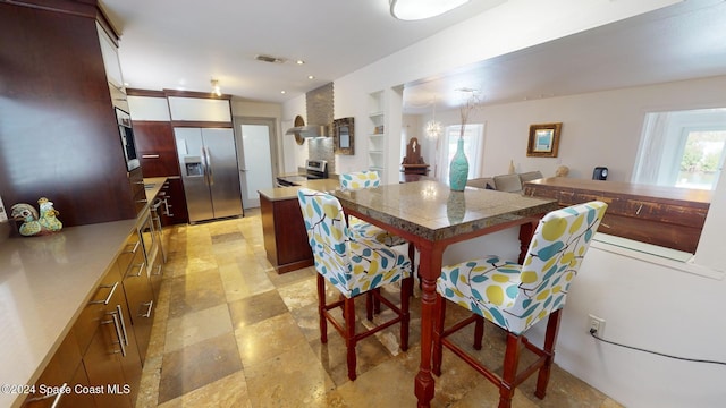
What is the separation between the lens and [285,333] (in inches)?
77.3

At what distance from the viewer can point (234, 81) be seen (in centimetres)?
383

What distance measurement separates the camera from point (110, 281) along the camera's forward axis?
121 cm

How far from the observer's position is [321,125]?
438 centimetres

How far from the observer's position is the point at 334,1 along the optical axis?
70.3 inches

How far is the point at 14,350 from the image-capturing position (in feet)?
2.28

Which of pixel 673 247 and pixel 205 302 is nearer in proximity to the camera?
pixel 673 247

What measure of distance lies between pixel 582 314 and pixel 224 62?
400 cm

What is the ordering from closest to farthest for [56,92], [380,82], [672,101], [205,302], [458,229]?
[458,229] → [56,92] → [205,302] → [380,82] → [672,101]

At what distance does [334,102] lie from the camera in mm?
4016

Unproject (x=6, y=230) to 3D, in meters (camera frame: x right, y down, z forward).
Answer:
(-2.12, 0.16, 1.55)

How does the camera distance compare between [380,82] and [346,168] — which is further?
[346,168]

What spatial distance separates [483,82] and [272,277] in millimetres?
3899

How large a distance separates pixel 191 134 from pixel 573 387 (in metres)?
5.66

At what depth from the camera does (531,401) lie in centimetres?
144

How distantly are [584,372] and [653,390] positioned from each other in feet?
0.94

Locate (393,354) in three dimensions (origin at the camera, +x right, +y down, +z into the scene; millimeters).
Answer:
(204, 1022, 1771)

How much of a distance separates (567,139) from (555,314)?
5154 mm

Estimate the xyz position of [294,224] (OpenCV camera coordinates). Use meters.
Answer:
(-0.77, 0.23, 2.90)

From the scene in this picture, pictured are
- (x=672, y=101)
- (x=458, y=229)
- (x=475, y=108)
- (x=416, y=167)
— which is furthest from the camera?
(x=416, y=167)

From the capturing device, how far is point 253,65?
122 inches

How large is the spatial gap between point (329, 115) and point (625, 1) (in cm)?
343
